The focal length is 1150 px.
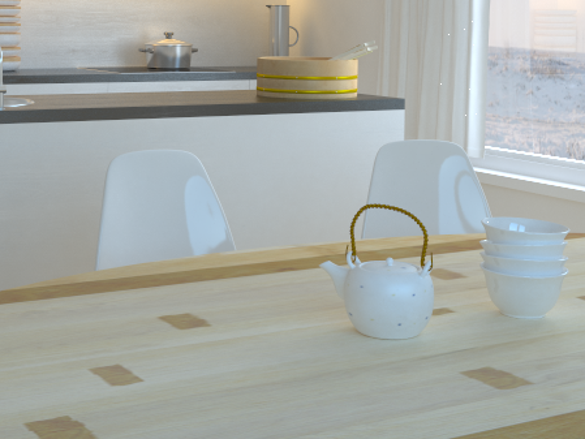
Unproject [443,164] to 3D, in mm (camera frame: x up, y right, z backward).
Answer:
(158, 427, -3319)

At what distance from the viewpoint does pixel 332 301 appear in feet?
7.11

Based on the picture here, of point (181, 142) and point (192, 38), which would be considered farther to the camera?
point (192, 38)

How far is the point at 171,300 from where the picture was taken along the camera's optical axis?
2.14 metres

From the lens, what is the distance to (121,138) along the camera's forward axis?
3626mm

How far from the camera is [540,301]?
2.06 meters

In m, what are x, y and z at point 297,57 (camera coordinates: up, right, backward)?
(0.62, 0.02, -4.46)

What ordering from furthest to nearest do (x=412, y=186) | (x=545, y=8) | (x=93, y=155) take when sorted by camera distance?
(x=545, y=8) → (x=93, y=155) → (x=412, y=186)

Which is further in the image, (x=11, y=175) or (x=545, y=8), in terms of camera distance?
(x=545, y=8)

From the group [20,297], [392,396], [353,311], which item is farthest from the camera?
[20,297]

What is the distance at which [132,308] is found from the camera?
2073 millimetres

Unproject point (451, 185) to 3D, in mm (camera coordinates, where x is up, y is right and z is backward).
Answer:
(99, 447, -3319)

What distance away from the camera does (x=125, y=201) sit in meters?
2.87

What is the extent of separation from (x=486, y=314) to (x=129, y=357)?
2.21 feet

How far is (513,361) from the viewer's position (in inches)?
72.3

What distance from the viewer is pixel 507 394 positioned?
168cm

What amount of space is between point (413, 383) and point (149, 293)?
645mm

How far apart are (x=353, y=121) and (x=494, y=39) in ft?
5.13

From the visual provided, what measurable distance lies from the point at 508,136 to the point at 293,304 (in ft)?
11.3

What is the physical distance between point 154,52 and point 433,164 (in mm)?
3019

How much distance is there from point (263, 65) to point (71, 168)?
3.15 ft

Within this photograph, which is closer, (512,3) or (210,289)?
(210,289)

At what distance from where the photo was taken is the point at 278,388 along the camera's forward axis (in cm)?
167
